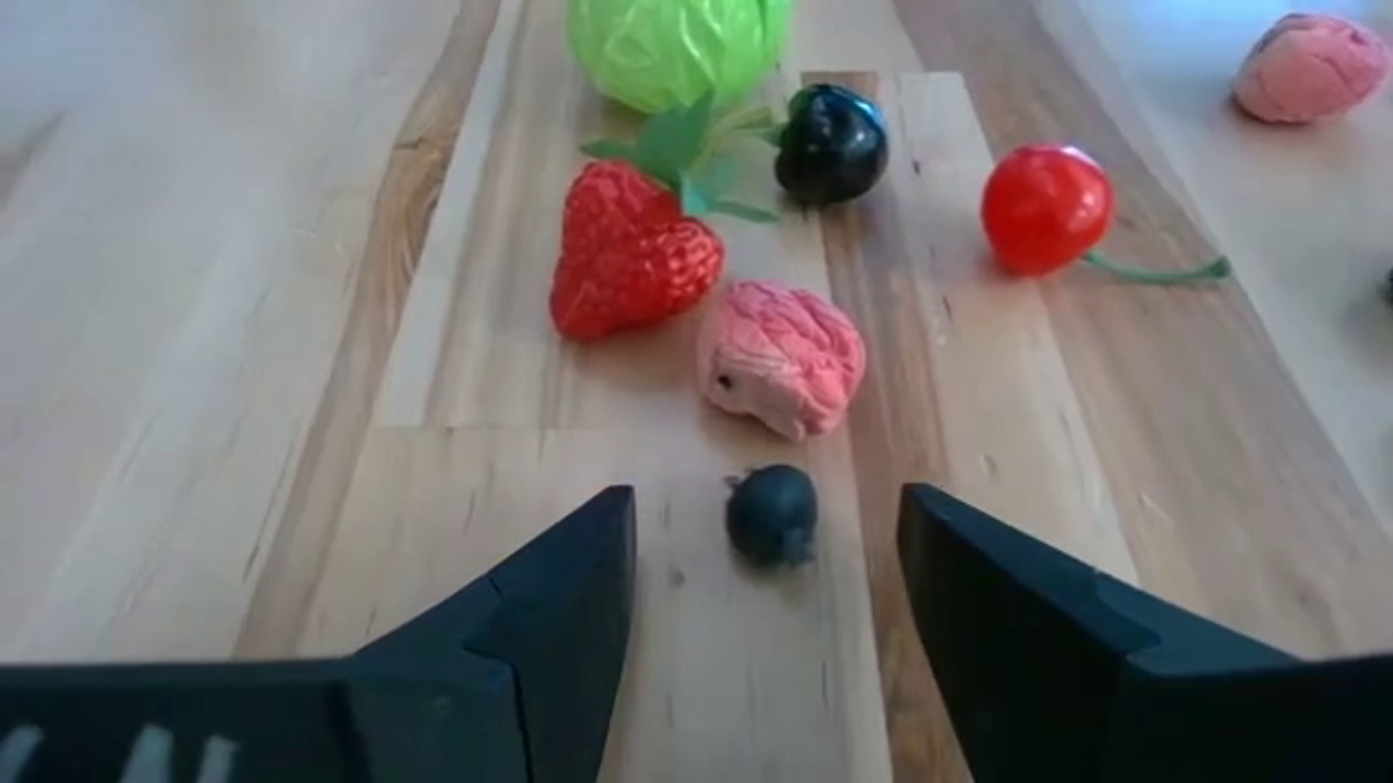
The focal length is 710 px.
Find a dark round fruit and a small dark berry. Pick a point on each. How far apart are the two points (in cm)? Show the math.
Dark round fruit: pixel (830, 142), depth ≈ 14.8 cm
Small dark berry: pixel (771, 516), depth ≈ 10.7 cm
Offset across the image ≈ 7.3 cm
Depth offset = 14.8 - 10.7 = 4.1 cm
Straight-line distance = √(offset across the image² + depth offset²) = √(7.3² + 4.1²) = 8.4 cm
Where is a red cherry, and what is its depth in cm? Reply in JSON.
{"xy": [1048, 207], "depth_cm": 13.5}
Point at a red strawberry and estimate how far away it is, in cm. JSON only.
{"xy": [632, 246], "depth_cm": 12.2}
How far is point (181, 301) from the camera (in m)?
0.14
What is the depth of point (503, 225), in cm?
15.6
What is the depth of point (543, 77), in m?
0.19
